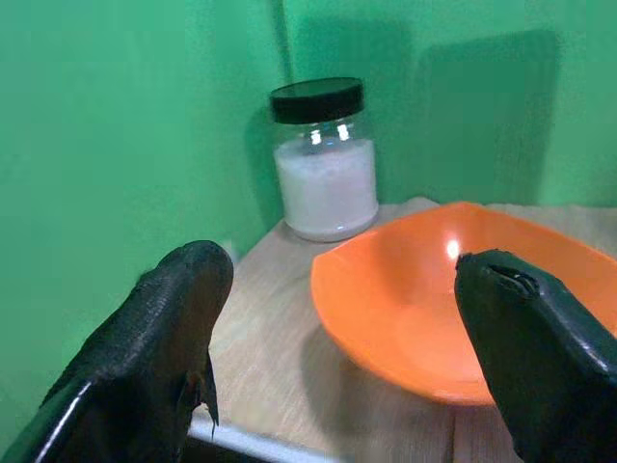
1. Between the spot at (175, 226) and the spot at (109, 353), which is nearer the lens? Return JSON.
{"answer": "spot at (109, 353)"}
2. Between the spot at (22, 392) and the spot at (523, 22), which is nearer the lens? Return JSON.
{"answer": "spot at (22, 392)"}
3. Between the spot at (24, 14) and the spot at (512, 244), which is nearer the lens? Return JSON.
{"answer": "spot at (24, 14)"}
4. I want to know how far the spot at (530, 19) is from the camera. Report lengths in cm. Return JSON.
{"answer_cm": 35.5}
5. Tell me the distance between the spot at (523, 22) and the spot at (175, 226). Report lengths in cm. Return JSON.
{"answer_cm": 36.3}
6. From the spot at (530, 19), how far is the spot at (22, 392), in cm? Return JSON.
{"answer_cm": 49.1}
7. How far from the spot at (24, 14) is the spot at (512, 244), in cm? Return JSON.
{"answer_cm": 35.1}
